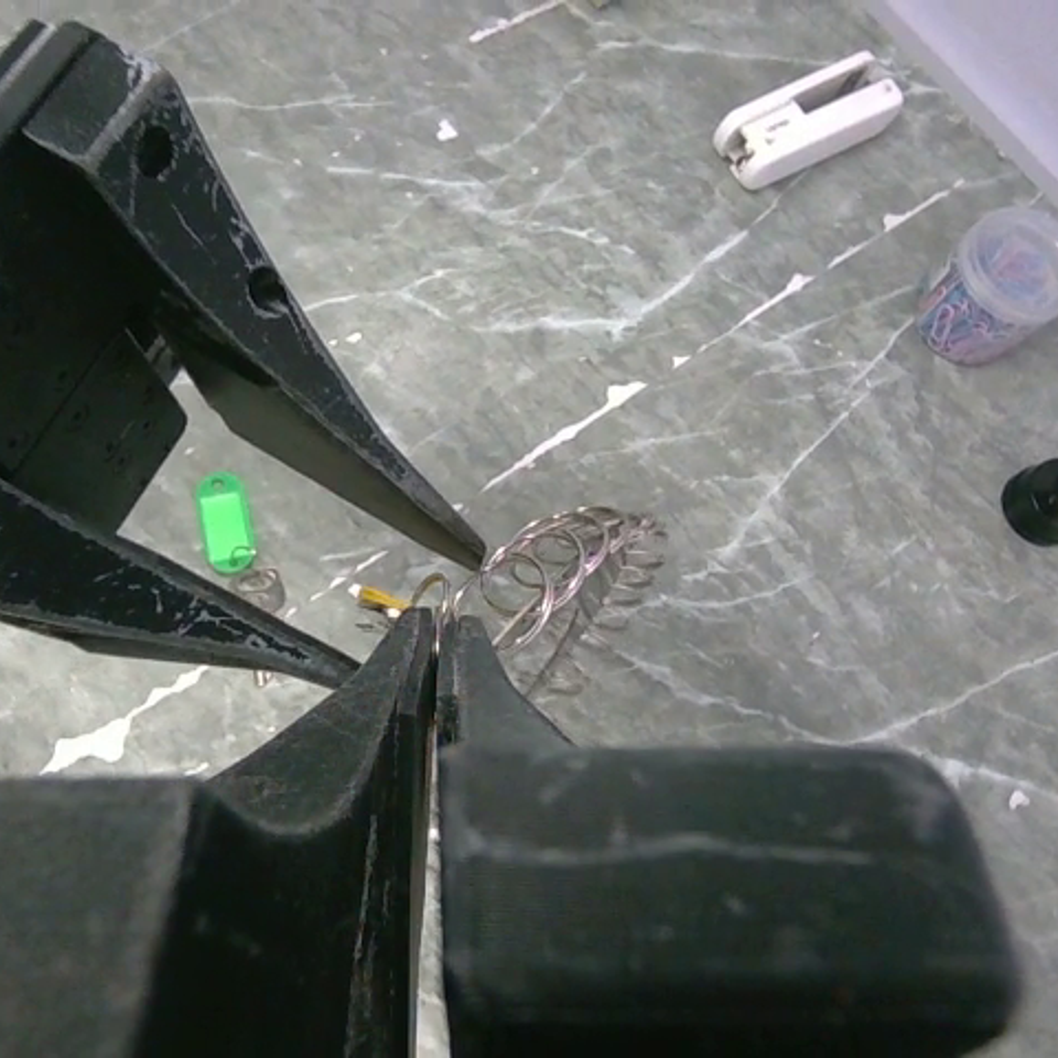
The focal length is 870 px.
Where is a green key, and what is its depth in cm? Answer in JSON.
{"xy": [223, 505], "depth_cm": 40.0}
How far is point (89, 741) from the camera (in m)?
0.369
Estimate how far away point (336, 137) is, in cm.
46.6
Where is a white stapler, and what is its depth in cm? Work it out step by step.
Position in the image: (836, 109)
Endpoints: (728, 158), (891, 81)
Apparent size = sqrt((891 - 728)**2 + (158 - 81)**2) = 180 px
Real size ~ 9.8 cm
Depth = focal length * real size / apparent size = 870 * 9.8 / 180 = 47.4 cm
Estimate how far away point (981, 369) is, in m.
0.456
